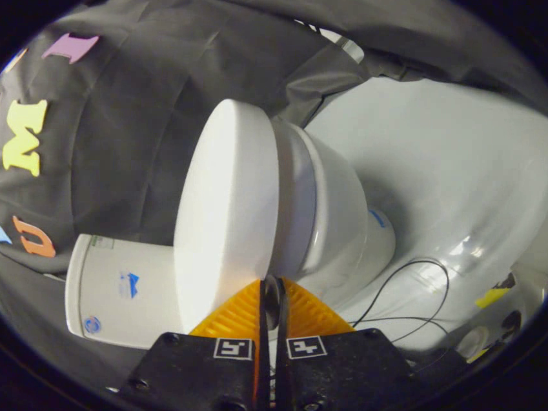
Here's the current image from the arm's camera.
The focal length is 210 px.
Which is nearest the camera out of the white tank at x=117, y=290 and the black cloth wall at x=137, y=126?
white tank

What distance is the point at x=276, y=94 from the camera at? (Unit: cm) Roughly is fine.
83

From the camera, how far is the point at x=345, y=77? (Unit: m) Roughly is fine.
0.70

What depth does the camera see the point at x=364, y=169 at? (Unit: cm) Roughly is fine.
62

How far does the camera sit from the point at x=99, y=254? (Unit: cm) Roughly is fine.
39

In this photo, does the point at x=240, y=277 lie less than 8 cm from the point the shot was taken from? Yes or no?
no

